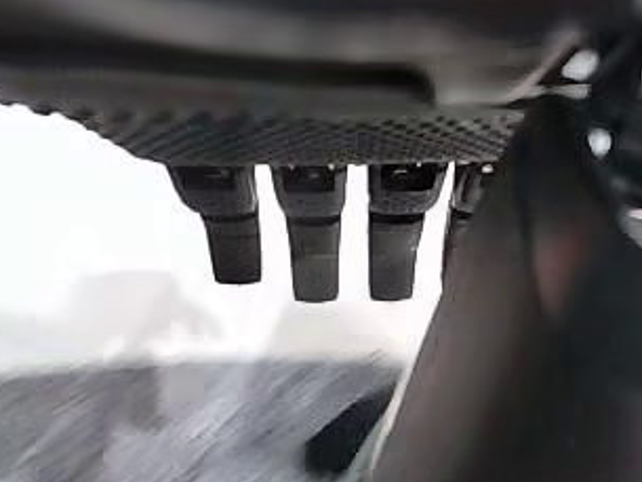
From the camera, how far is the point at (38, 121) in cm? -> 64.6
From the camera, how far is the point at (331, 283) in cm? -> 19.7
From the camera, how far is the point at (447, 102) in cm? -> 6.5
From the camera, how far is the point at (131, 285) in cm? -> 62.9
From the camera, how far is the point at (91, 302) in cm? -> 60.9
